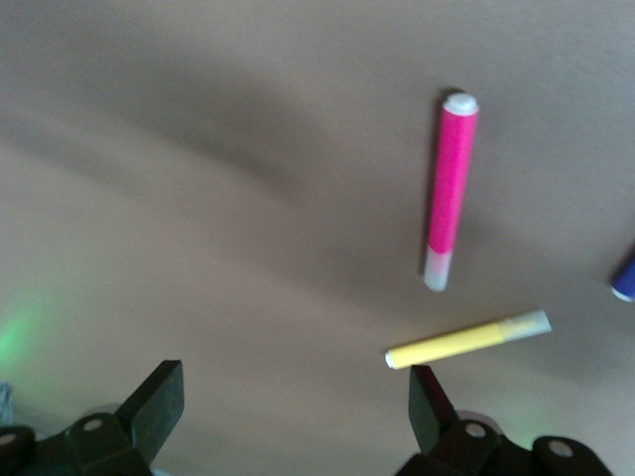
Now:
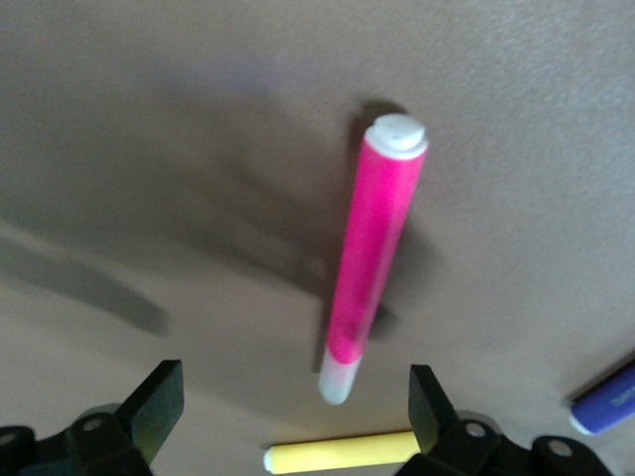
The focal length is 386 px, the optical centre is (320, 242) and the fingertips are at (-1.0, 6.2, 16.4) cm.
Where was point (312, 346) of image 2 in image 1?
[418, 249]
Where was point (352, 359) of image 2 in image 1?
[447, 249]
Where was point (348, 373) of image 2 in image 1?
[446, 261]
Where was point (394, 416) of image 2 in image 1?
[482, 307]
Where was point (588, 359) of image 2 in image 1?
[613, 240]
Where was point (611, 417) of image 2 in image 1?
out of view
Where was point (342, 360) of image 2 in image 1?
[441, 251]
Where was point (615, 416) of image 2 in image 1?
out of view
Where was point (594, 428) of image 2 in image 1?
[633, 294]
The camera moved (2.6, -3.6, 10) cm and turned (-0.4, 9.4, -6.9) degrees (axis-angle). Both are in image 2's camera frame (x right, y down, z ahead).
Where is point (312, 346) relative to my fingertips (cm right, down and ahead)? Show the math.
Match in image 1: (418, 249)
Lens distortion: small
Without the rotation = (418, 249) rotated by (0.4, -9.4, 6.9) degrees = (352, 254)
Disparity in y = 254 − 346 = -92 px
Pixels from centre = 254 − 242 = 12 px
Depth = (focal length × move down − pixels from centre × move ahead) ÷ disparity = (386 × (-3.6) − 12 × 10) ÷ (-92) = (-1389.6 − 120) ÷ (-92) = -1509.6 ÷ (-92) = 16.4 cm
Right of the camera = (x − centre x) × depth ÷ focal length = (312 − 320) × 16.4 ÷ 386 = -0.3 cm
Down from the camera = (y − centre y) × depth ÷ focal length = (346 − 242) × 16.4 ÷ 386 = 4.4 cm
Offset = (right, down, depth) − fingertips = (-0.3, 4.4, 16.4) − (-1.0, 6.2, 16.4) = (0.7, -1.8, 0.0) cm
Would closing now pinch that exact spot? maybe
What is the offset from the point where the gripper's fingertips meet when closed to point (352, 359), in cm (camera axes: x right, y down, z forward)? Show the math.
Match in image 1: (447, 249)
Lens distortion: small
Without the rotation = (447, 249) rotated by (0.4, -9.4, 6.9) degrees = (378, 257)
Disparity in y = 257 − 359 = -102 px
Pixels from centre = 257 − 242 = 15 px
Depth = (focal length × move down − pixels from centre × move ahead) ÷ disparity = (386 × (-3.6) − 15 × 10) ÷ (-102) = (-1389.6 − 150) ÷ (-102) = -1539.6 ÷ (-102) = 15.1 cm
Right of the camera = (x − centre x) × depth ÷ focal length = (352 − 320) × 15.1 ÷ 386 = 1.3 cm
Down from the camera = (y − centre y) × depth ÷ focal length = (359 − 242) × 15.1 ÷ 386 = 4.6 cm
Offset = (right, down, depth) − fingertips = (1.3, 4.6, 15.1) − (-1.0, 6.2, 16.4) = (2.3, -1.6, -1.3) cm
Would closing now pinch that exact spot? maybe
